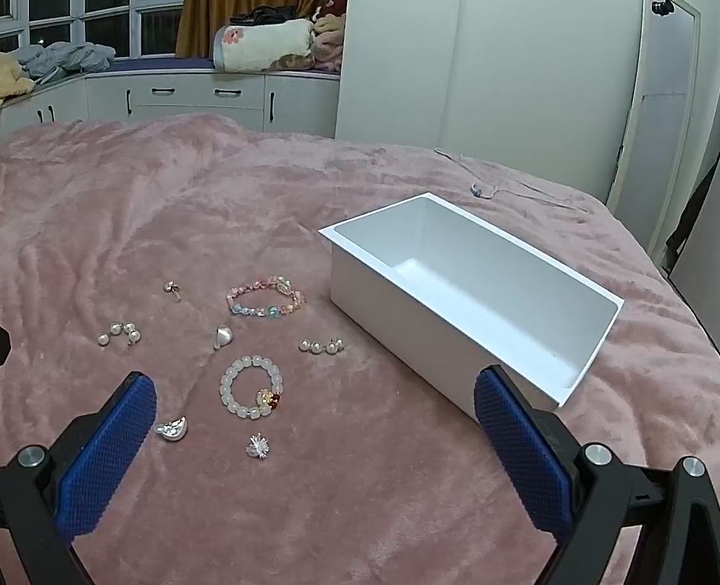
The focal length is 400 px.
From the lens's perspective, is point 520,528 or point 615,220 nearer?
point 520,528

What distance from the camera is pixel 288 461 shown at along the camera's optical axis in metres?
0.298

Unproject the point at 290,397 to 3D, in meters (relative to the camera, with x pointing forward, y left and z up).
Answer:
(0.347, 0.062, -0.096)

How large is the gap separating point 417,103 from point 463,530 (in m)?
1.332

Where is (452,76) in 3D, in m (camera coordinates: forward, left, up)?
(1.236, -0.354, 0.765)

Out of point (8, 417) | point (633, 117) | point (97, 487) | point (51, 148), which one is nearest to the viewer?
point (97, 487)

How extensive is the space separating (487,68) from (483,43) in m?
0.098

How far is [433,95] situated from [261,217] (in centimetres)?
99.9

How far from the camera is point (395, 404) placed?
36.0cm

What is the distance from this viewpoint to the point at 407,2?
105.0 centimetres

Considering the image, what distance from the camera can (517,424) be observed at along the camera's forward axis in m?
0.088

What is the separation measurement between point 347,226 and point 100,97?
6.571 feet

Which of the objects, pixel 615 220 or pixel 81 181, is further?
pixel 615 220

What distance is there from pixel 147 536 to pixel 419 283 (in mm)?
423

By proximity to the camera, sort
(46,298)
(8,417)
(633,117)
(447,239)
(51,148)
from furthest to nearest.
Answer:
(633,117), (51,148), (447,239), (46,298), (8,417)

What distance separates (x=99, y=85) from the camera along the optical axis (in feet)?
5.011

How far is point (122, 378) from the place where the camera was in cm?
30.4

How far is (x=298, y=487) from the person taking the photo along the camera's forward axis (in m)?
0.282

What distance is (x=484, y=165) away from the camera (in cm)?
85.8

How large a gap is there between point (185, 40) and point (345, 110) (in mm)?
1355

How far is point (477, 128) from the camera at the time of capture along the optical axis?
4.446 feet

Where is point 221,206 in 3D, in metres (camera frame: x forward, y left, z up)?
(0.550, 0.205, 0.127)

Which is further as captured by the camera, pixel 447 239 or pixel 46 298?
pixel 447 239
